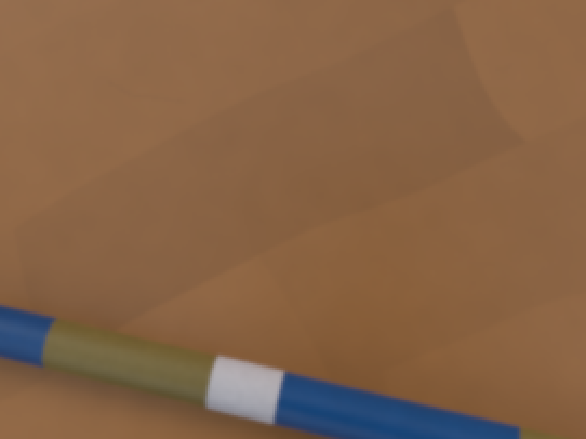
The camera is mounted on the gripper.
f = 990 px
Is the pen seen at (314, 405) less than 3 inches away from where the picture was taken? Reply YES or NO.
NO

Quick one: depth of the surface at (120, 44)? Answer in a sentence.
The depth is 6 inches.

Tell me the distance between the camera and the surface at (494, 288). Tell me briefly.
Close to 5 inches.

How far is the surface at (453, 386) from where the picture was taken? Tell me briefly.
Somewhere near 5 inches.

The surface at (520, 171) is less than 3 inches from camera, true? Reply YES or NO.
NO

